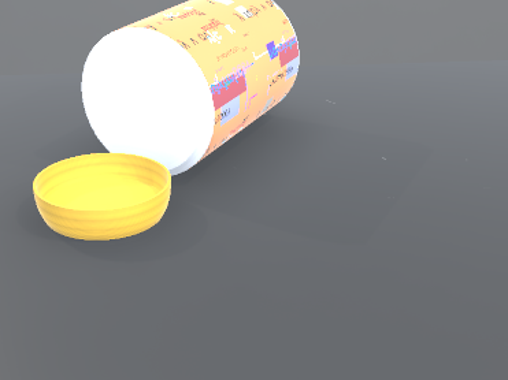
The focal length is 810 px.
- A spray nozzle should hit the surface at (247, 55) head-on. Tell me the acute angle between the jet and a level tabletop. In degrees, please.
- 28 degrees
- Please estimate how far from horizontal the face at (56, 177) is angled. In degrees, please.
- 83 degrees
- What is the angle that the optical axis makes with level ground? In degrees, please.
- 26 degrees
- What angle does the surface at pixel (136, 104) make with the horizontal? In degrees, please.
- 90 degrees
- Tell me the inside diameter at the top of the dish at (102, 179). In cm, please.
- 5.9 centimetres
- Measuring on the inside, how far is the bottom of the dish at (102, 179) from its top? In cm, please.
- 1.2 centimetres
